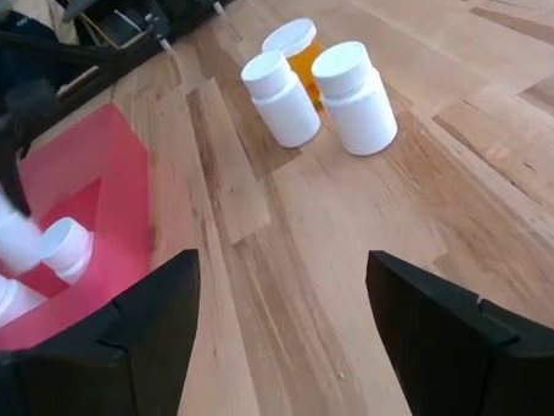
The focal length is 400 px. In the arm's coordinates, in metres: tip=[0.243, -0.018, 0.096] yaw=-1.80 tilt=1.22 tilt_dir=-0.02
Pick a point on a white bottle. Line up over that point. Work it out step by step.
White bottle: at (278, 94)
Where the gripper would land: (401, 395)
Offset right in the picture ≈ -0.024 m
Offset up in the picture ≈ 0.204 m
Picture right, in the arm's axes = (cos(yaw), sin(yaw)) = (cos(-1.80), sin(-1.80)) = (-0.227, -0.974)
Picture up, in the arm's axes = (-sin(yaw), cos(yaw)) = (0.974, -0.227)
Move = offset right * picture right + offset up * picture up = -0.024 * (-0.227, -0.974) + 0.204 * (0.974, -0.227) = (0.204, -0.023) m
Goal = tip + move = (0.243, -0.018) + (0.204, -0.023) = (0.447, -0.041) m
Length of the move = sqrt(0.204^2 + (-0.023)^2) = 0.205 m
Lined up to begin with (within 0.02 m)? 0.205 >= 0.02, so no
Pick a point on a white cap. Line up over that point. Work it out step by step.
White cap: at (289, 39)
Where the gripper would land: (401, 395)
Offset right in the picture ≈ -0.004 m
Offset up in the picture ≈ 0.246 m
Picture right, in the arm's axes = (cos(yaw), sin(yaw)) = (cos(-1.80), sin(-1.80)) = (-0.227, -0.974)
Picture up, in the arm's axes = (-sin(yaw), cos(yaw)) = (0.974, -0.227)
Move = offset right * picture right + offset up * picture up = -0.004 * (-0.227, -0.974) + 0.246 * (0.974, -0.227) = (0.241, -0.052) m
Goal = tip + move = (0.243, -0.018) + (0.241, -0.052) = (0.484, -0.070) m
Length of the move = sqrt(0.241^2 + (-0.052)^2) = 0.247 m
Lined up to begin with (within 0.02 m)? 0.247 >= 0.02, so no
